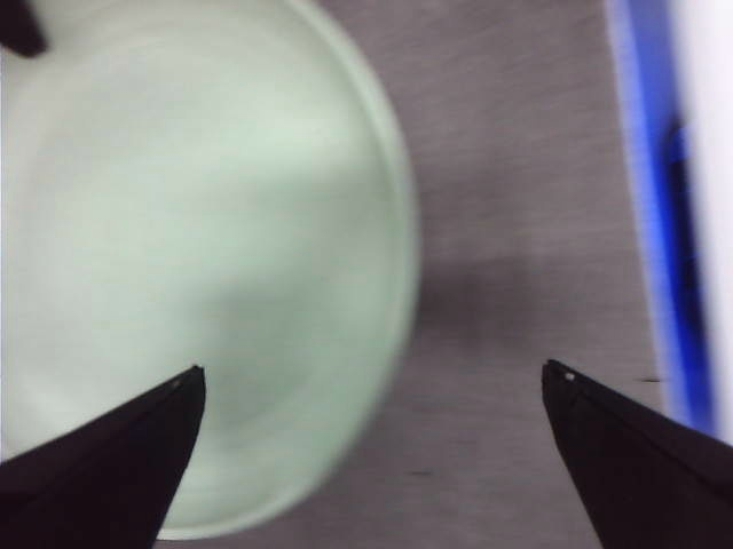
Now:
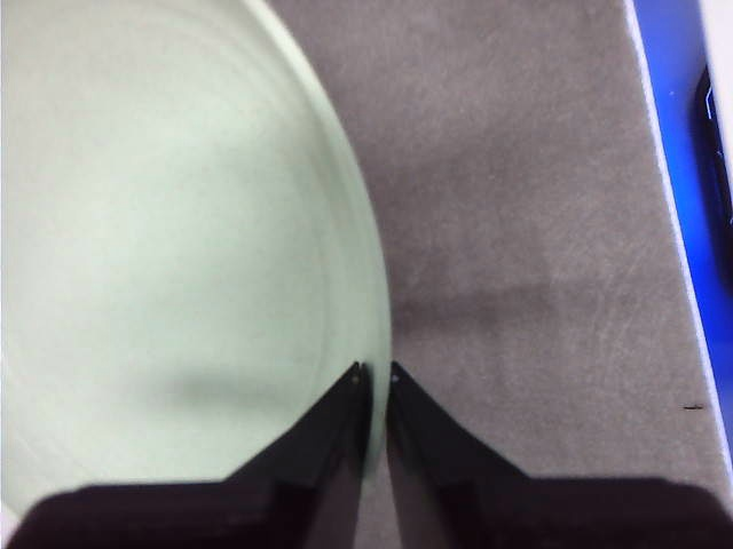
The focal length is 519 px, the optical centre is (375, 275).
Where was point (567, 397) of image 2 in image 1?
[533, 366]
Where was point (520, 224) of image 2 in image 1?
[505, 199]
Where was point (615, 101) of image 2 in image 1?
[604, 90]
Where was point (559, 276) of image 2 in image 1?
[537, 250]
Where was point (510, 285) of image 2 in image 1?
[490, 256]
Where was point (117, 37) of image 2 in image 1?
out of view
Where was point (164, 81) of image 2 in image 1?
out of view
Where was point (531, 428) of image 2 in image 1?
[497, 394]
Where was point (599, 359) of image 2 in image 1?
[566, 331]
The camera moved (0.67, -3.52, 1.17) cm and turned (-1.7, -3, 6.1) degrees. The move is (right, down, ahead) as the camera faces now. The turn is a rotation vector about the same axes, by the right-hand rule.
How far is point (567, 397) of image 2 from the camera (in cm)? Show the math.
In image 1: (533, 366)
Lens distortion: small
With the camera's turn undone = (533, 366) rotated by (1.7, 3, -6.1) degrees = (571, 333)
Disparity in y = 333 - 397 = -64 px
Pixels from centre = 333 - 275 = 58 px
Depth = (focal length · move down - pixels from centre · move ahead) / disparity = (519 · (-3.52) - 58 · 1.17) / (-64) = (-1826.88 - 67.86) / (-64) = -1894.74 / (-64) = 29.6 cm
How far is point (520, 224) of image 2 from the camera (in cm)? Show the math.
In image 1: (505, 199)
Lens distortion: small
With the camera's turn undone = (505, 199) rotated by (1.7, 3, -6.1) degrees = (525, 167)
Disparity in y = 167 - 224 = -57 px
Pixels from centre = 167 - 275 = -108 px
Depth = (focal length · move down - pixels from centre · move ahead) / disparity = (519 · (-3.52) - (-108) · 1.17) / (-57) = (-1826.88 - (-126.36)) / (-57) = -1700.52 / (-57) = 29.8 cm
